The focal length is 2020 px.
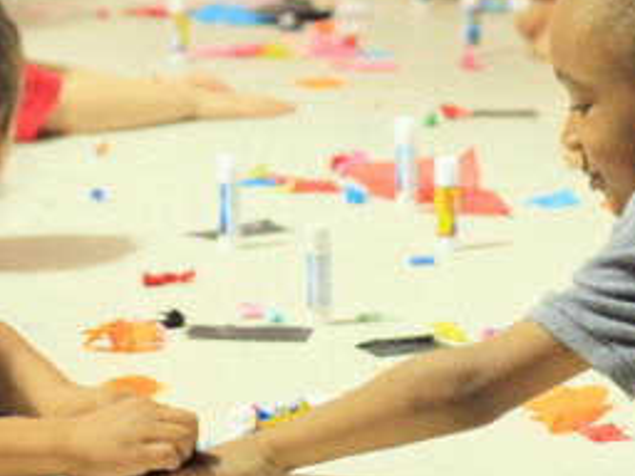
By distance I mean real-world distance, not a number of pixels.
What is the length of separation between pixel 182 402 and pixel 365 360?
0.21 m

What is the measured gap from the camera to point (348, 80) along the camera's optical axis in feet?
11.0

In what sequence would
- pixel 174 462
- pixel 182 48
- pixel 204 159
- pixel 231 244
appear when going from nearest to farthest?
1. pixel 174 462
2. pixel 231 244
3. pixel 204 159
4. pixel 182 48

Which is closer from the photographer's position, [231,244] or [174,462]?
[174,462]

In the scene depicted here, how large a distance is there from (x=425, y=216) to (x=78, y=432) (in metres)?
0.95

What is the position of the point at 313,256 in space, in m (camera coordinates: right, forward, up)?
(0.00, 2.11, -0.02)

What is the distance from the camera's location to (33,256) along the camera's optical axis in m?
2.42

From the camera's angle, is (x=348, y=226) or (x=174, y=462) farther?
(x=348, y=226)

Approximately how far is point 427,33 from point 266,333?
173cm

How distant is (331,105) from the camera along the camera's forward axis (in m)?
3.16

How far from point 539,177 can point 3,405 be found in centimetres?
104

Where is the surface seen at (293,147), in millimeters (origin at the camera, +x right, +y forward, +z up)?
(-34, 2907, 130)

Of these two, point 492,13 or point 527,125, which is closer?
point 527,125

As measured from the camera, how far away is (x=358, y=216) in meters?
2.54

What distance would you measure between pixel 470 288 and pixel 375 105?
95 centimetres

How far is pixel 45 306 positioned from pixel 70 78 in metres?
0.94

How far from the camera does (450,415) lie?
66.3 inches

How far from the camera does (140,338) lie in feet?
6.84

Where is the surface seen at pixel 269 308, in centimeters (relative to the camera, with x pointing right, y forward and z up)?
(-5, 218, -8)

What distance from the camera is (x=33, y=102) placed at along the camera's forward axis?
119 inches

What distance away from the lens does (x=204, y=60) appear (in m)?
3.55

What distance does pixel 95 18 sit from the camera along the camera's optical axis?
395 centimetres

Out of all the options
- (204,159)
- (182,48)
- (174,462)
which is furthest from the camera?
(182,48)
